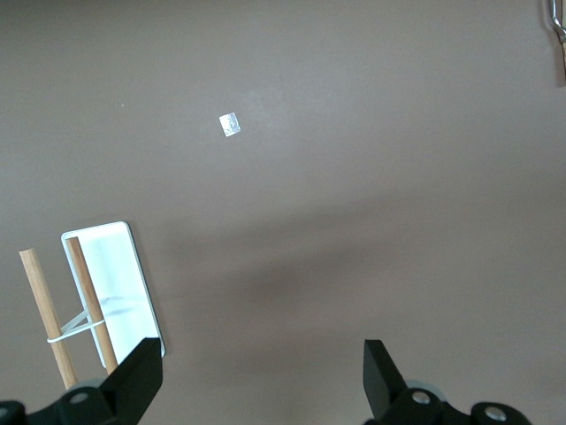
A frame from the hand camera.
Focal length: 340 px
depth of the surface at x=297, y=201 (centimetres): 53.2
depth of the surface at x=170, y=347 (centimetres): 57.4
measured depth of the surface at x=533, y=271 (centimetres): 55.7
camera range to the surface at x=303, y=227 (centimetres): 54.0
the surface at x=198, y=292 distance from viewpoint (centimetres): 55.7
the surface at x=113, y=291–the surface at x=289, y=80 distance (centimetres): 43.3
